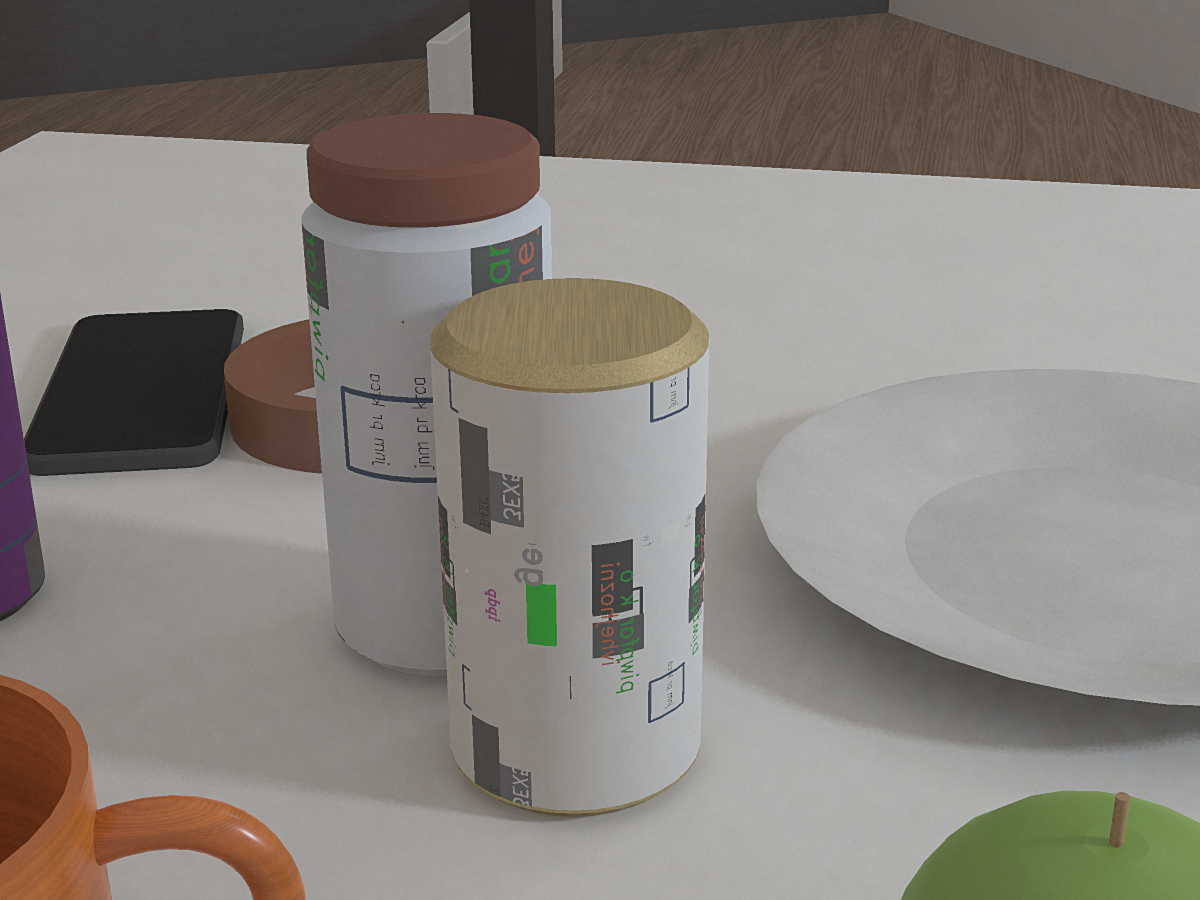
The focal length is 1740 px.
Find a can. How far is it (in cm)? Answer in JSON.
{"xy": [572, 540], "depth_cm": 39.9}
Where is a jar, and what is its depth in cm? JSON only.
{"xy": [373, 320], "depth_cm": 44.7}
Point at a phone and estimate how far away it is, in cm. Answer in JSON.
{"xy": [136, 394], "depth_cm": 66.2}
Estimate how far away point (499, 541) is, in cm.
40.4
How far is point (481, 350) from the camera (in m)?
0.39
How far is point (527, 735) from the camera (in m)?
0.42
